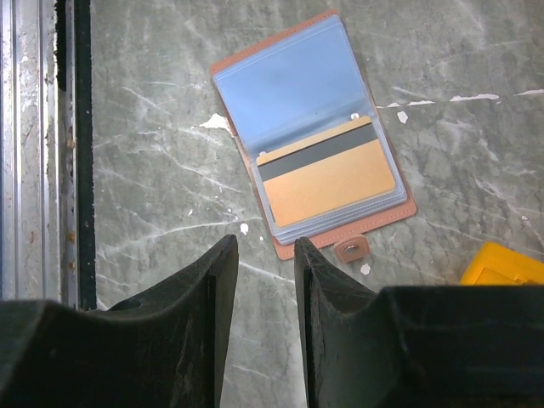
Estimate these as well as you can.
For reaching the thin credit card at pixel (335, 169), does the yellow bin at pixel (497, 265) go up or down in the picture? -> up
The gripper should line up with the thin credit card at pixel (335, 169); which way should it move sideways? -> right
Looking at this photo, which direction (right or left) should the gripper shift to avoid the yellow bin at pixel (497, 265)? -> left
